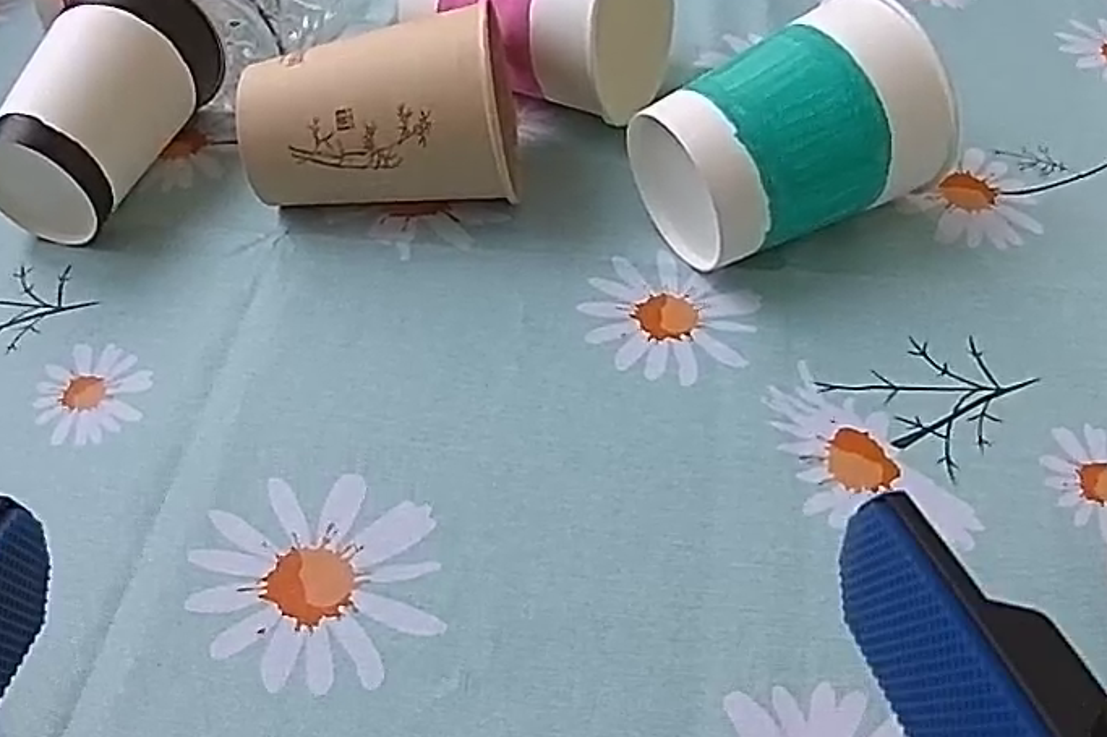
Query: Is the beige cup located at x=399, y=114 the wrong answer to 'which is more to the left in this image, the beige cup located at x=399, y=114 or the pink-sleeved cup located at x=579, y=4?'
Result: no
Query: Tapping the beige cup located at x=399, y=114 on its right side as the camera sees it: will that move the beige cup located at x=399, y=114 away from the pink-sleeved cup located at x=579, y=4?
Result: yes
